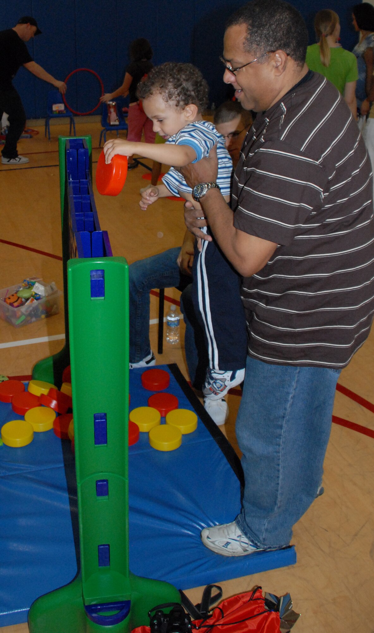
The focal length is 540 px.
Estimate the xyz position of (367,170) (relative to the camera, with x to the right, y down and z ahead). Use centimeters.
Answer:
(46, -37, 137)

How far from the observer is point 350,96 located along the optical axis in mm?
4496

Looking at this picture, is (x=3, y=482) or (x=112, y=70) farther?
(x=112, y=70)

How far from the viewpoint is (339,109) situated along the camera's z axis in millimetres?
1281

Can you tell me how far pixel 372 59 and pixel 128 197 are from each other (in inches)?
104

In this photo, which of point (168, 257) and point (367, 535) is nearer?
point (367, 535)

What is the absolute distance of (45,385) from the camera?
250 centimetres

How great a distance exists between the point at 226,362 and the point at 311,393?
0.66 meters

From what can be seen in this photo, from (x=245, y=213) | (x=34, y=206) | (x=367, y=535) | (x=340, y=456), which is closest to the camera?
(x=245, y=213)

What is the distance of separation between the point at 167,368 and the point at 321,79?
1.71 meters

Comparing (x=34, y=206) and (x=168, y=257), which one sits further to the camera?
(x=34, y=206)

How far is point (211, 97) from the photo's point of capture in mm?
9141

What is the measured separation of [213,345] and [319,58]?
3229 mm

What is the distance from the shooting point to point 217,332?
208cm

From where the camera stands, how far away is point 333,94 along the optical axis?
1.30 meters

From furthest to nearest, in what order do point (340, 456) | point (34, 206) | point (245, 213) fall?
point (34, 206), point (340, 456), point (245, 213)

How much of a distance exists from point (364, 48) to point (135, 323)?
3.86 metres

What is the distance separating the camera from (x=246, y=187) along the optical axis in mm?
1264

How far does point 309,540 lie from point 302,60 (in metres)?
1.55

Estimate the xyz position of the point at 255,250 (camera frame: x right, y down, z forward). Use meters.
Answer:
(0.16, -0.16, 1.28)

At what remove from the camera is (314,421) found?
5.12ft

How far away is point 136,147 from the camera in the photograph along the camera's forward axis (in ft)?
4.72

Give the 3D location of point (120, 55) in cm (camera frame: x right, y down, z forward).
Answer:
(-104, -409, 855)
